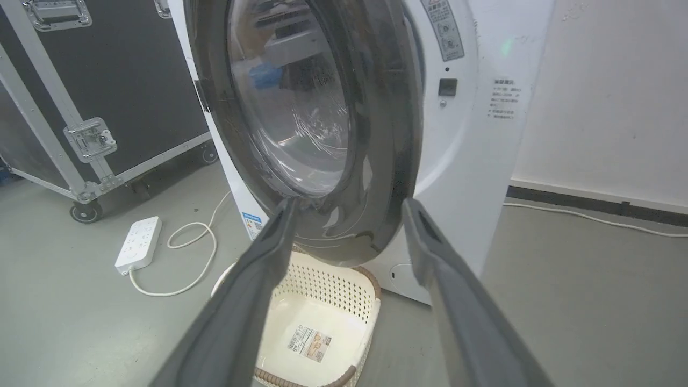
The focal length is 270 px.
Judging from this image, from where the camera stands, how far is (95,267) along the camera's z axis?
2.660ft

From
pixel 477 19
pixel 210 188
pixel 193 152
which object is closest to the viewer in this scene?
pixel 477 19

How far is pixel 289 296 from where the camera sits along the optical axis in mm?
639

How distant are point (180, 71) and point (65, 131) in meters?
0.479

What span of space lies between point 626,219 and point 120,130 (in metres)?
1.704

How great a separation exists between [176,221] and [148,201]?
0.276 metres

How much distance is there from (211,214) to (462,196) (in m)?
0.906

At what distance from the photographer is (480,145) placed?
0.346 m

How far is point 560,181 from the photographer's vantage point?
80.1 cm

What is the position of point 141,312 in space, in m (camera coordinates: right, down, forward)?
(-0.514, 0.310, 0.655)

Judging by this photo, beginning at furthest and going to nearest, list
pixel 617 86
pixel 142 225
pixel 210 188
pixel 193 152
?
pixel 193 152
pixel 210 188
pixel 142 225
pixel 617 86

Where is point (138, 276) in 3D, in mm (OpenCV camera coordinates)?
(-603, 250, 762)

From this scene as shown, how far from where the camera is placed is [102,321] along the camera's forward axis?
2.106 ft

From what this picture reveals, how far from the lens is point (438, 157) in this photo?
39.9 cm

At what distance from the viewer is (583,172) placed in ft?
2.482

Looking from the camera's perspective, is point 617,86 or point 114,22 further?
point 114,22

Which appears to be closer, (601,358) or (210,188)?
(601,358)

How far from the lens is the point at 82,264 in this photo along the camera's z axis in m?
0.825

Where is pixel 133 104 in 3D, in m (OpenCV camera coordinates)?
(-0.784, -0.328, 0.961)

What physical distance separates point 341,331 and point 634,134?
0.906m

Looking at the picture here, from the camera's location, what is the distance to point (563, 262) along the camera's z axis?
662mm

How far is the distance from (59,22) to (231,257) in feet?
2.880

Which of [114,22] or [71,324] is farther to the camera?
[114,22]
